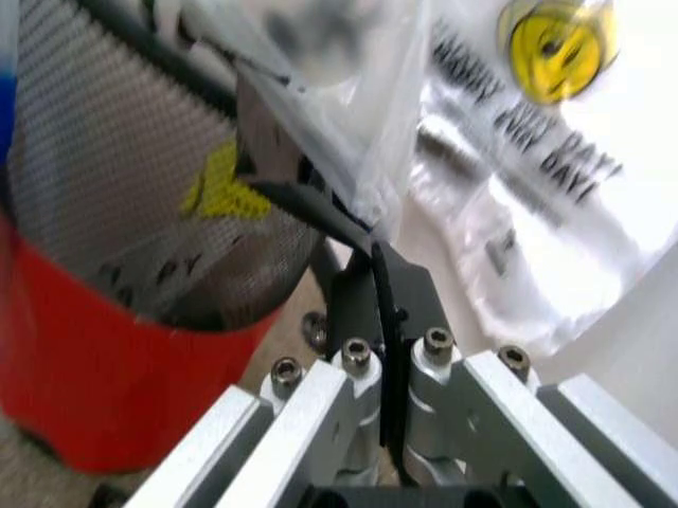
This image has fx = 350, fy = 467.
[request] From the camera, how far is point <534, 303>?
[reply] 25.4 centimetres
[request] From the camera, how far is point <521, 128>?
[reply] 32.7 centimetres
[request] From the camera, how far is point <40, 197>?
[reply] 14.1 centimetres
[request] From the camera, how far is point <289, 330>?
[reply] 46.9 centimetres
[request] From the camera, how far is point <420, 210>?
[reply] 40.6 centimetres
